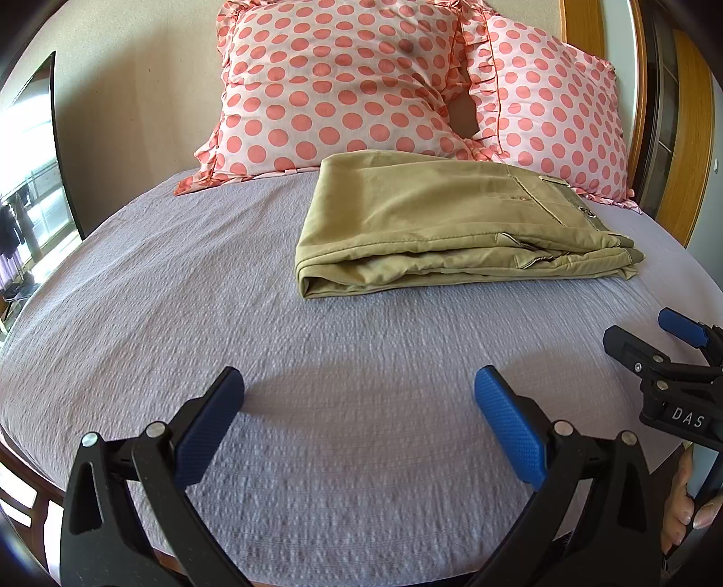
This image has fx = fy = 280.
Estimate how far from the lens the spot at (368, 269) is. 0.152 m
Distance of the spot at (327, 329) relative to the spot at (351, 485)? 0.077 m
What's the z-distance of the spot at (404, 515) from the camera? 0.072 m
What depth does the camera see the spot at (250, 326) at? 0.139 m
How far is the spot at (351, 485) from me, looking through this camera? 0.082 m
Determine the distance from the spot at (382, 416) to the spot at (443, 335). 0.055 m
